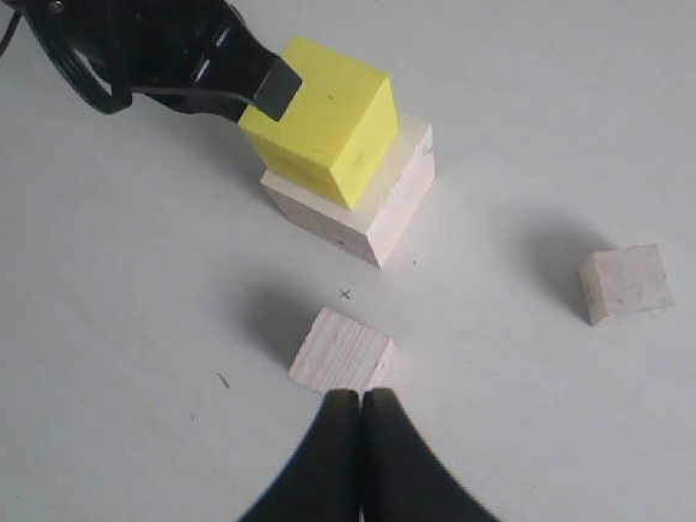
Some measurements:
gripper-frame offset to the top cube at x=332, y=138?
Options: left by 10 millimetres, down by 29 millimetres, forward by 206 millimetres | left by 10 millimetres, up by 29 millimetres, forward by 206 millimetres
left by 10 millimetres, up by 29 millimetres, forward by 206 millimetres
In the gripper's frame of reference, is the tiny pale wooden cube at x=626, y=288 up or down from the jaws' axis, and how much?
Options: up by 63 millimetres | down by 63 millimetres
down by 63 millimetres
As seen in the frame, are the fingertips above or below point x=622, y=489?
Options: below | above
above
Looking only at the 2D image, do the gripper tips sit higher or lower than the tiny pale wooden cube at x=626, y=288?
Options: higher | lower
lower
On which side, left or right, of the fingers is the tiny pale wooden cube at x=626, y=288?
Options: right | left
right
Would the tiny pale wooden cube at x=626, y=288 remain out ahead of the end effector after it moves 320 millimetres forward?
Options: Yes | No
No
